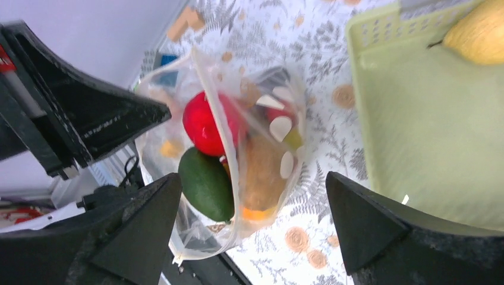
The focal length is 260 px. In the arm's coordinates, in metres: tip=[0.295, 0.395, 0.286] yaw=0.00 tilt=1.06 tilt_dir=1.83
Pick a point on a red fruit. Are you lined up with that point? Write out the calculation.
Red fruit: at (198, 121)
Where the gripper would land if lowered straight down: (329, 178)
Gap right in the image ≈ -0.094 m
Gap up in the image ≈ 0.057 m
Image right, in the arm's axes = (cos(yaw), sin(yaw)) = (cos(0.00), sin(0.00)) = (1.000, 0.000)
Image up, in the arm's axes = (-sin(yaw), cos(yaw)) = (0.000, 1.000)
Move = gap right · image right + gap up · image up = -0.094 · (1.000, 0.000) + 0.057 · (0.000, 1.000) = (-0.094, 0.057) m
Target = tip + move = (0.295, 0.395) + (-0.094, 0.057) = (0.201, 0.452) m
Distance to move = √((-0.094)² + 0.057²) = 0.110 m
Lined up (within 0.02 m)? 0.110 ≥ 0.02, so no
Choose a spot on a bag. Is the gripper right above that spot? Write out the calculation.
Bag: at (260, 168)
Where the gripper would land if lowered straight down: (329, 178)
Gap right in the image ≈ -0.045 m
Gap up in the image ≈ 0.010 m
Image right, in the arm's axes = (cos(yaw), sin(yaw)) = (cos(0.00), sin(0.00)) = (1.000, 0.000)
Image up, in the arm's axes = (-sin(yaw), cos(yaw)) = (0.000, 1.000)
Move = gap right · image right + gap up · image up = -0.045 · (1.000, 0.000) + 0.010 · (0.000, 1.000) = (-0.045, 0.010) m
Target = tip + move = (0.295, 0.395) + (-0.045, 0.010) = (0.250, 0.405) m
Distance to move = √((-0.045)² + 0.010²) = 0.046 m
Lined up (within 0.02 m)? 0.046 ≥ 0.02, so no
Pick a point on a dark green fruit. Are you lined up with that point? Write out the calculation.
Dark green fruit: at (207, 188)
Where the gripper would land if lowered straight down: (329, 178)
Gap right in the image ≈ -0.099 m
Gap up in the image ≈ -0.011 m
Image right, in the arm's axes = (cos(yaw), sin(yaw)) = (cos(0.00), sin(0.00)) = (1.000, 0.000)
Image up, in the arm's axes = (-sin(yaw), cos(yaw)) = (0.000, 1.000)
Move = gap right · image right + gap up · image up = -0.099 · (1.000, 0.000) + (-0.011) · (0.000, 1.000) = (-0.099, -0.011) m
Target = tip + move = (0.295, 0.395) + (-0.099, -0.011) = (0.196, 0.384) m
Distance to move = √((-0.099)² + (-0.011)²) = 0.100 m
Lined up (within 0.02 m)? 0.100 ≥ 0.02, so no
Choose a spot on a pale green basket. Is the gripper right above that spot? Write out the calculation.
Pale green basket: at (429, 96)
Where the gripper would land if lowered straight down: (329, 178)
Gap right in the image ≈ 0.140 m
Gap up in the image ≈ 0.110 m
Image right, in the arm's axes = (cos(yaw), sin(yaw)) = (cos(0.00), sin(0.00)) = (1.000, 0.000)
Image up, in the arm's axes = (-sin(yaw), cos(yaw)) = (0.000, 1.000)
Move = gap right · image right + gap up · image up = 0.140 · (1.000, 0.000) + 0.110 · (0.000, 1.000) = (0.140, 0.110) m
Target = tip + move = (0.295, 0.395) + (0.140, 0.110) = (0.435, 0.505) m
Distance to move = √(0.140² + 0.110²) = 0.178 m
Lined up (within 0.02 m)? 0.178 ≥ 0.02, so no
